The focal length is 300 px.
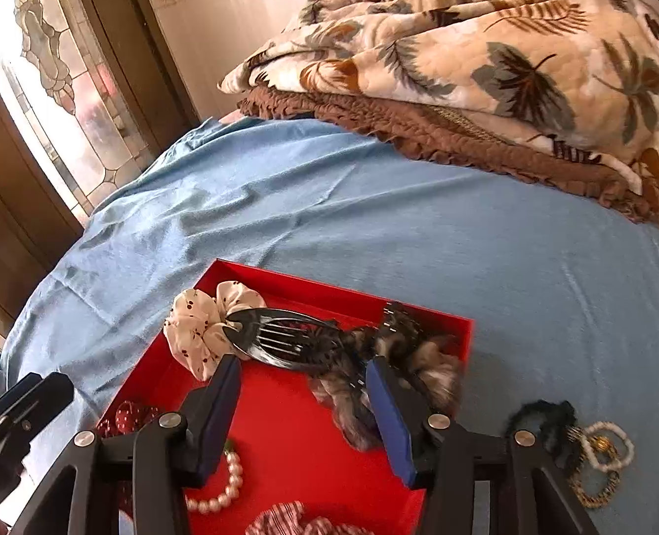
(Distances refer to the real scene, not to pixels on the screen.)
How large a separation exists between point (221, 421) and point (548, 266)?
1.036ft

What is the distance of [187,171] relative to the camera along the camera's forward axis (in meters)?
0.513

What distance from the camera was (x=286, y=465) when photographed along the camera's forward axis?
0.570 feet

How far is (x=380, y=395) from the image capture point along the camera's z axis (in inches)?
3.81

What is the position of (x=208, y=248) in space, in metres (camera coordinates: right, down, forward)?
(-0.143, -0.023, 0.339)

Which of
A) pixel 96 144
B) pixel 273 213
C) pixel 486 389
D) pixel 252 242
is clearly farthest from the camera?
pixel 96 144

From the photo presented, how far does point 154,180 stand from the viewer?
0.518 metres

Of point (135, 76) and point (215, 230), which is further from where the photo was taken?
point (135, 76)

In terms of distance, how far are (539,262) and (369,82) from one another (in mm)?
324

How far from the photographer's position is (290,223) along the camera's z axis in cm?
34.7

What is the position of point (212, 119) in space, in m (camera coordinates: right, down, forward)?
(-0.271, -0.361, 0.625)

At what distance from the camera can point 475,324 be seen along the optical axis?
0.758ft

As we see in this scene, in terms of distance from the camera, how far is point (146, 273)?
346mm

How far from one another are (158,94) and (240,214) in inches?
33.41

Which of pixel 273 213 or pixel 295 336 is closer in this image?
pixel 295 336

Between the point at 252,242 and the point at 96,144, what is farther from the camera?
the point at 96,144

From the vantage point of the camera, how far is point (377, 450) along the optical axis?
0.174 meters

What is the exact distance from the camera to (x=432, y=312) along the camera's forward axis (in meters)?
0.206

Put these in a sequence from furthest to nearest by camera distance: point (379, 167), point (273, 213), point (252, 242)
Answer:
1. point (379, 167)
2. point (273, 213)
3. point (252, 242)

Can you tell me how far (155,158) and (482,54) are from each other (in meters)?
1.034

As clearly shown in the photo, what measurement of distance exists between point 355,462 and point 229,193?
379 mm

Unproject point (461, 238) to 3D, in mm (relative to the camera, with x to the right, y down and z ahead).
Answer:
(140, -32, 298)

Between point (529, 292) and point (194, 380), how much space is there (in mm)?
311
